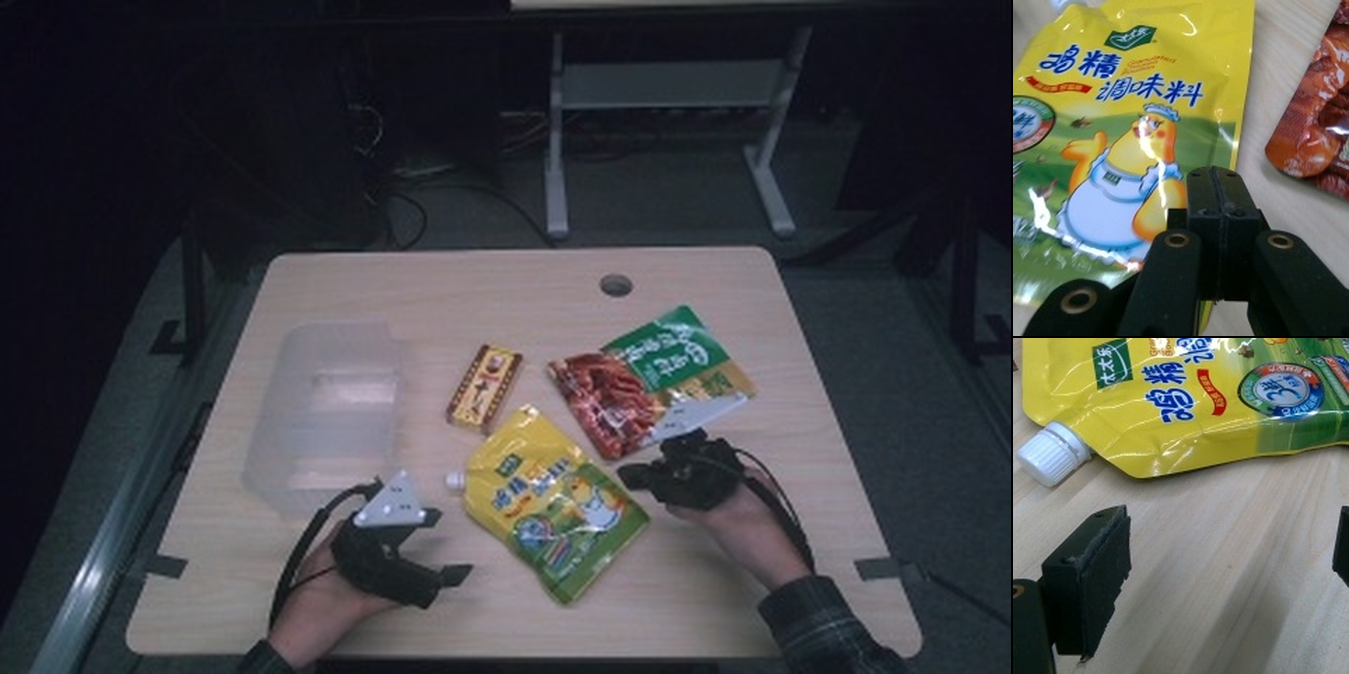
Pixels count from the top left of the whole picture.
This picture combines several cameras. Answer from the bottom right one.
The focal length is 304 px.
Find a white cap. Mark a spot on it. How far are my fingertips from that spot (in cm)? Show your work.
Where the fingertips would meet: pixel (1233, 523), depth ≈ 11.2 cm
White cap: pixel (1053, 455), depth ≈ 12.8 cm
Ahead = object depth − fingertip depth = 12.8 − 11.2 = 1.6 cm
Right of the fingertips ≈ -7.5 cm
Down from the fingertips ≈ -2.8 cm
Total distance = √(ahead² + right² + down²) = √(1.6² + (-7.5)² + (-2.8)²) = 8.2 cm
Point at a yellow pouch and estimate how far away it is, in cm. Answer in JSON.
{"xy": [1218, 402], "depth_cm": 14.3}
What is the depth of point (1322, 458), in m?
0.160
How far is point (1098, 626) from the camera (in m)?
0.070
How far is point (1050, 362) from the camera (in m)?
0.157
